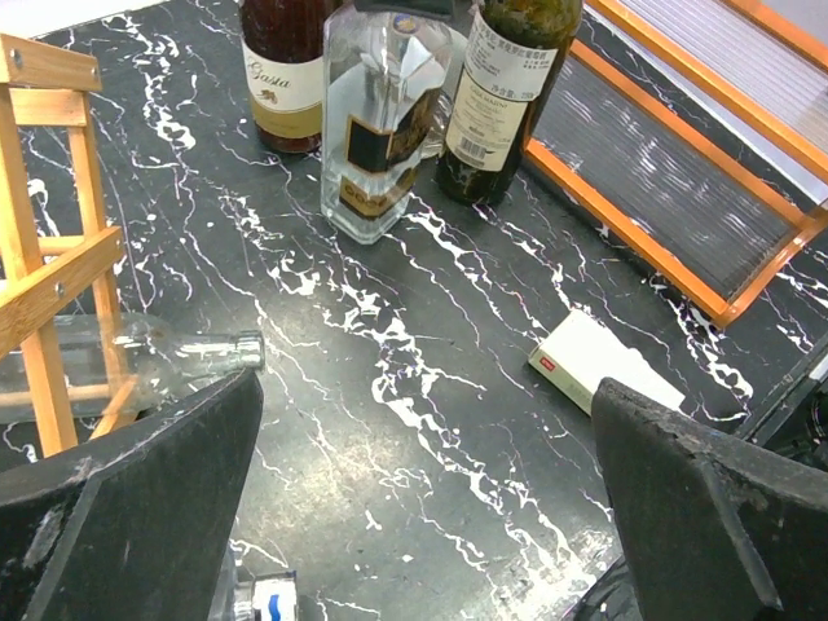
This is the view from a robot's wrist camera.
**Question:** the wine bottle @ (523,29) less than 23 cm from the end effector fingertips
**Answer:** No.

